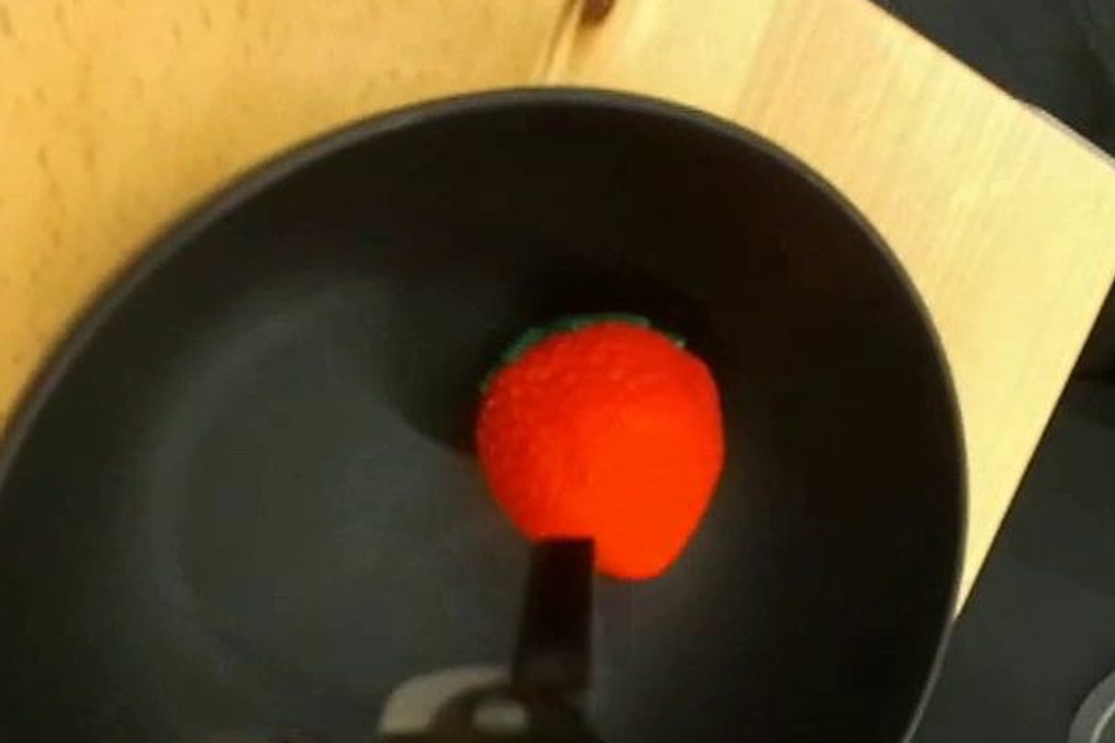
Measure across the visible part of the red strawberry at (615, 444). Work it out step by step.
Real size ≈ 4.5 cm
Opposite edges: (487, 383), (715, 492)
Size in the image = √((715 − 487)² + (492 − 383)²) = 253 px
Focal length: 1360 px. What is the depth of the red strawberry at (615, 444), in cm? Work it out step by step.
Distance from the camera = focal length × real size ÷ size in the image = 1360 × 4.5 ÷ 253 = 24.2 cm
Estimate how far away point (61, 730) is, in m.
0.209
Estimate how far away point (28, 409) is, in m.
0.163
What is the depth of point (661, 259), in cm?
24.5
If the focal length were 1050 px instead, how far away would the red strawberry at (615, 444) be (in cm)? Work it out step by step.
Distance from the camera = focal length × real size ÷ size in the image = 1050 × 4.5 ÷ 253 = 18.7 cm
